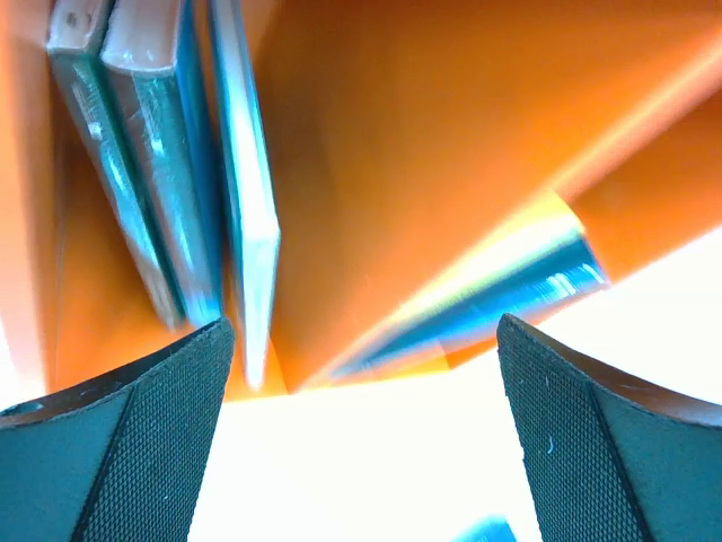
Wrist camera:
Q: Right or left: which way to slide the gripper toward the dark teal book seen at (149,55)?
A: left
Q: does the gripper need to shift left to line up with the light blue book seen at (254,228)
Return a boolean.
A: true
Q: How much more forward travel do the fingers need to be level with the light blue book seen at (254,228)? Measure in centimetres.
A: roughly 3.2 cm
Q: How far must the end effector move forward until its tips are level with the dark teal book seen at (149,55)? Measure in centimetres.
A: roughly 7.7 cm
